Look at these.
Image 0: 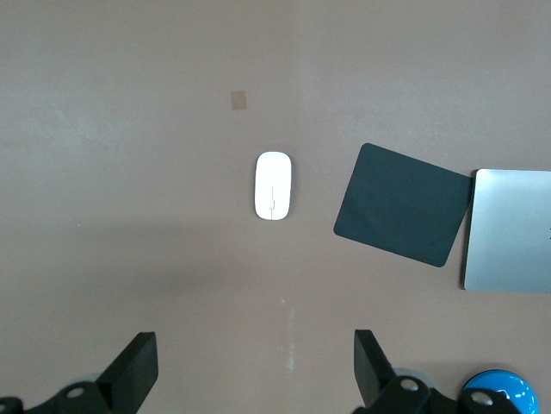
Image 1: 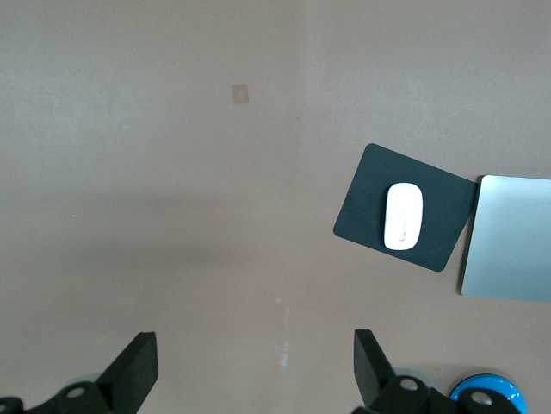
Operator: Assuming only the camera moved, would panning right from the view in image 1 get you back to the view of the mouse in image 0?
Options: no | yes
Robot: yes
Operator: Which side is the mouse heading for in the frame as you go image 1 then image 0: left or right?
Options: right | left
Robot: left
